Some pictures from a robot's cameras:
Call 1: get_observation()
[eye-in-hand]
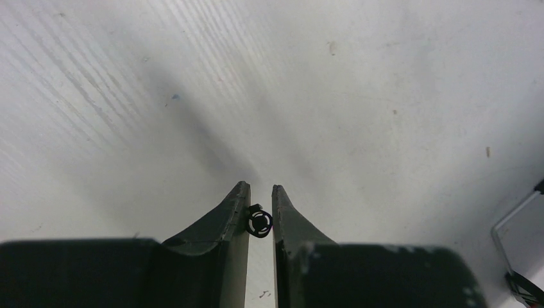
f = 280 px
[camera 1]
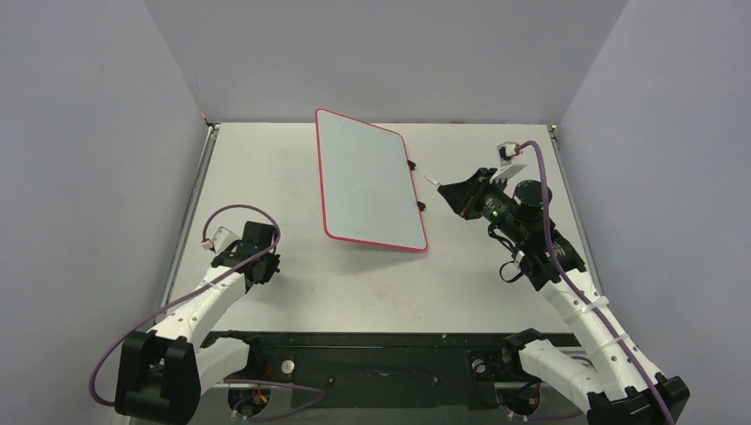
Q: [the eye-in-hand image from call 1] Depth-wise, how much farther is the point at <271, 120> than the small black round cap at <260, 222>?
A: Roughly 4.1 cm farther from the camera.
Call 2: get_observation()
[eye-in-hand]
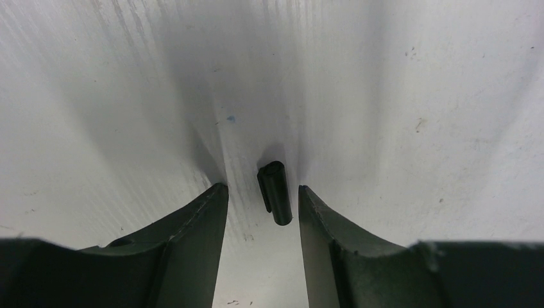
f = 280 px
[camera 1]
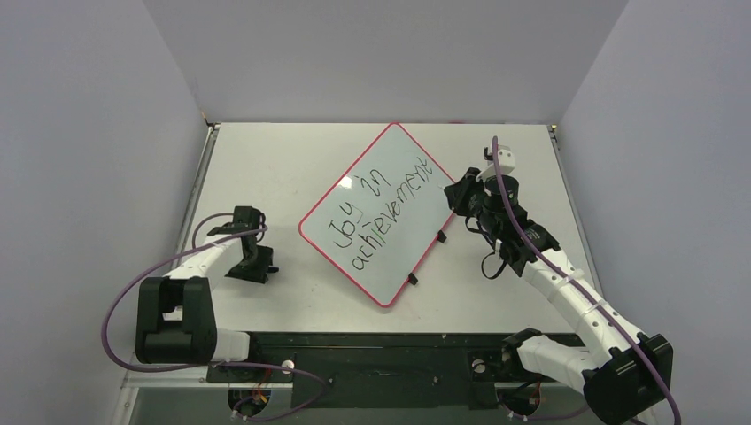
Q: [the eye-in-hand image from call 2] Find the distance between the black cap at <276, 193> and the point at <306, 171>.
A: They're about 2.1 cm apart.
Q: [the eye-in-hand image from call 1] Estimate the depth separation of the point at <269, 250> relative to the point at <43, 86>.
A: Depth difference is 8.0 cm.
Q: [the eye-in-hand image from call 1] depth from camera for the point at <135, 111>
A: 14.9 cm or so.
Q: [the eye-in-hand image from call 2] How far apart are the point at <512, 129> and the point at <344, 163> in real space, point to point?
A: Estimated: 9.9 cm.
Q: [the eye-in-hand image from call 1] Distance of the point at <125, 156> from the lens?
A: 15.6 cm.
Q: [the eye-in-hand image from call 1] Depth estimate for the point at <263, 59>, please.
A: The camera is 16.1 cm from the point at <263, 59>.
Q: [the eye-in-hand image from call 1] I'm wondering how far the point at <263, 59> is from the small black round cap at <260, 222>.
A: Close to 9.2 cm.
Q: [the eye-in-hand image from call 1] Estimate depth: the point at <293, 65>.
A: Looks like 16.8 cm.
